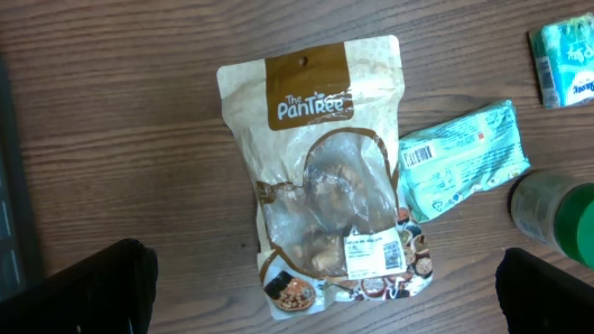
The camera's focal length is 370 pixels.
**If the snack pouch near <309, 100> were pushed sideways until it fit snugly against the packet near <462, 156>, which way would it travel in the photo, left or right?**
right

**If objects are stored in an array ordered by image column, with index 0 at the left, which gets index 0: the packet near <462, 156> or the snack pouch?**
the snack pouch

